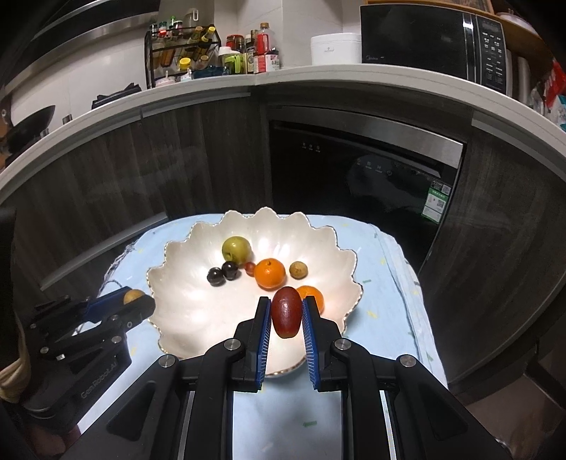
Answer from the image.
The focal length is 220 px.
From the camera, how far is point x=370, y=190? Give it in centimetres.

48 centimetres

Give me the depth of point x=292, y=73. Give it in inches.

17 inches

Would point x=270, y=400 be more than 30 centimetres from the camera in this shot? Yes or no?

no

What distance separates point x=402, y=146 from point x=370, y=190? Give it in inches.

6 inches

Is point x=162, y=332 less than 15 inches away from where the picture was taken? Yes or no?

yes

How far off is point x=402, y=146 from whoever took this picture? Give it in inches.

14 inches

